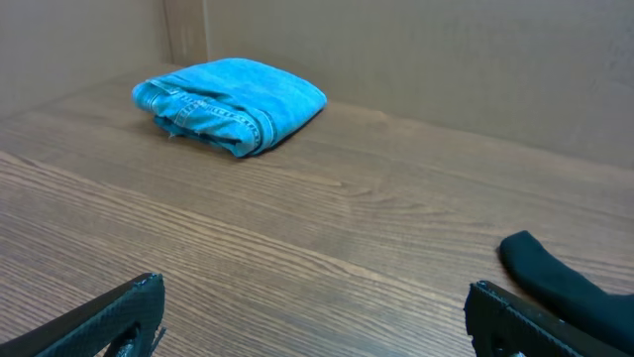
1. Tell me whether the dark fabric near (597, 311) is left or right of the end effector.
Right!
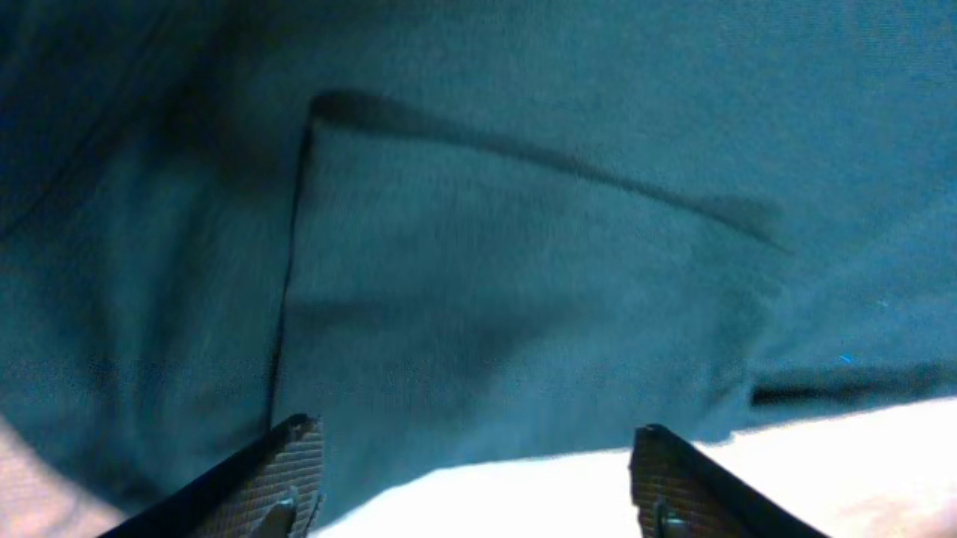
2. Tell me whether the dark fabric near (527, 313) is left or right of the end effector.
Right!
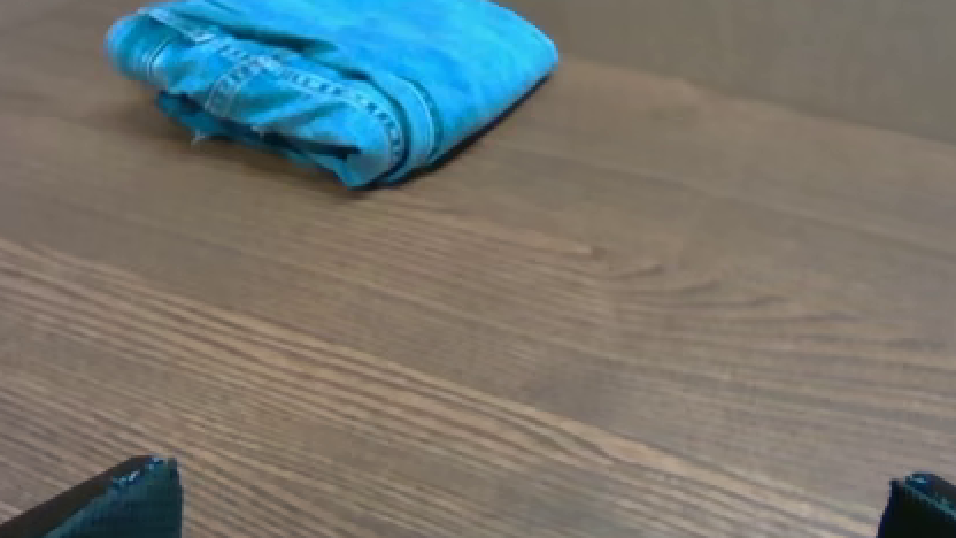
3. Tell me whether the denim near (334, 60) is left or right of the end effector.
Left!
